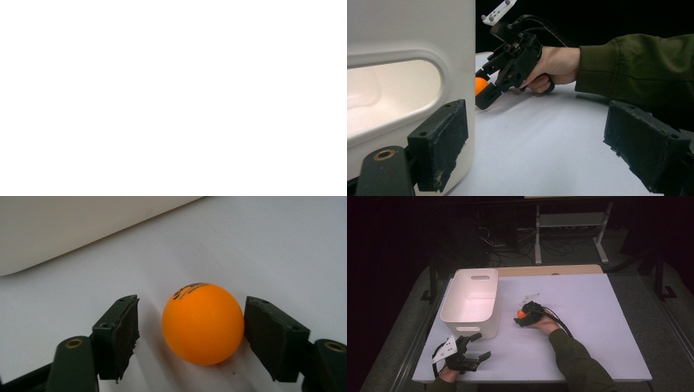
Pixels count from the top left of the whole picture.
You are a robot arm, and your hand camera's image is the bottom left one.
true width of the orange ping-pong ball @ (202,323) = 38 mm.
